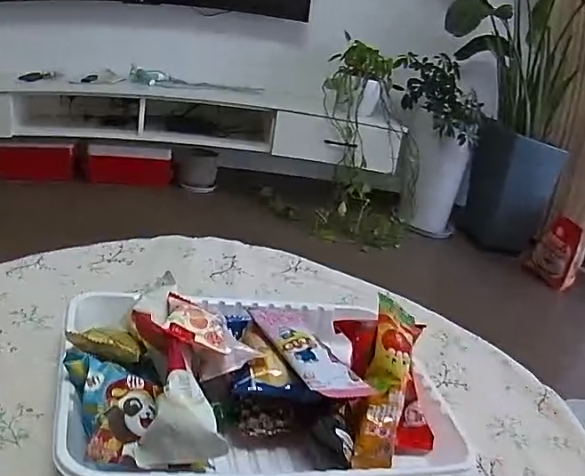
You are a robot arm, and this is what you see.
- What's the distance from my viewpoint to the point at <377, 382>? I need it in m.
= 0.35
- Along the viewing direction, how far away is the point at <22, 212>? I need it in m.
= 1.72
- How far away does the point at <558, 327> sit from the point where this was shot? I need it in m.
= 1.88
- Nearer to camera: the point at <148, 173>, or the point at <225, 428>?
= point at <225, 428>
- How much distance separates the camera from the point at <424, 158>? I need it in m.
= 2.21
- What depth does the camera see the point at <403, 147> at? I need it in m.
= 2.20
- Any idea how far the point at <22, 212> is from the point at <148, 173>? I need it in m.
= 0.55
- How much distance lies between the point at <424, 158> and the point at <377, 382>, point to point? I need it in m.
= 1.97
